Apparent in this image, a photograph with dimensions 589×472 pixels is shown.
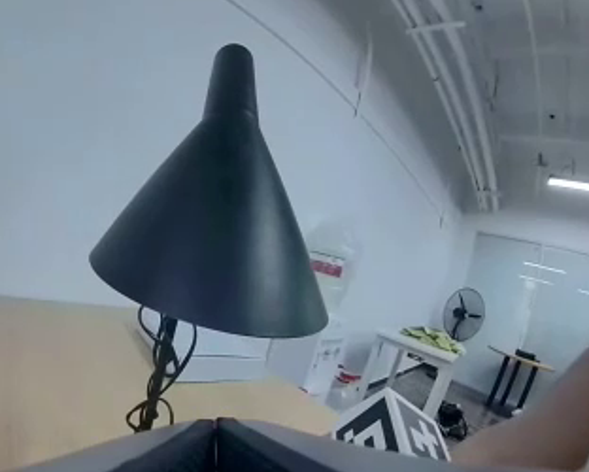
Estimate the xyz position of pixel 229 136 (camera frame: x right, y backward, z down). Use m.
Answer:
(-0.040, -0.180, -0.066)

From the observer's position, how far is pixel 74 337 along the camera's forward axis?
519 millimetres

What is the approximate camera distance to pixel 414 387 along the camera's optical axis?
336.5cm

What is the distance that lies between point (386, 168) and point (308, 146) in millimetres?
994

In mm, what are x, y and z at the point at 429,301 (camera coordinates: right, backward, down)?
(1883, -3904, 843)

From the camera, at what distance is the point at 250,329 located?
11.6cm

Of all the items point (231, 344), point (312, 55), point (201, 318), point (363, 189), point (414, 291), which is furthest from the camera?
point (414, 291)

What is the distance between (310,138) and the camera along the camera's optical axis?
5.212ft

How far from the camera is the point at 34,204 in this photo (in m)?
0.63

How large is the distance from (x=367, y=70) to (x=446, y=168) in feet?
7.35

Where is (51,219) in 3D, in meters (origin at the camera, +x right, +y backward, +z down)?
(-0.736, -0.675, -0.074)

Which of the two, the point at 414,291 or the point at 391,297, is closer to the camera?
the point at 391,297

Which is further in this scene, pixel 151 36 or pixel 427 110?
pixel 427 110

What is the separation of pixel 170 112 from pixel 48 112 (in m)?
0.44

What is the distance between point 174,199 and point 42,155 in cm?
87.7

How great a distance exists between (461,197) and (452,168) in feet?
2.61

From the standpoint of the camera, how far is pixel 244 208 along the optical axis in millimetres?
148

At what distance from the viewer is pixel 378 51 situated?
7.029 ft

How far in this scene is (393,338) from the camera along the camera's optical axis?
6.644 feet

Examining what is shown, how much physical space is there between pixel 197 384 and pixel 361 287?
6.167ft

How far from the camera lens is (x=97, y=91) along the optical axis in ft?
2.46

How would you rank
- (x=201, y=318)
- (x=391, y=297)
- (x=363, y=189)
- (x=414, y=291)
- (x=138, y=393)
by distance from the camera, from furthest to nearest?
1. (x=414, y=291)
2. (x=391, y=297)
3. (x=363, y=189)
4. (x=138, y=393)
5. (x=201, y=318)

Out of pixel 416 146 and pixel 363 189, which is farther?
pixel 416 146
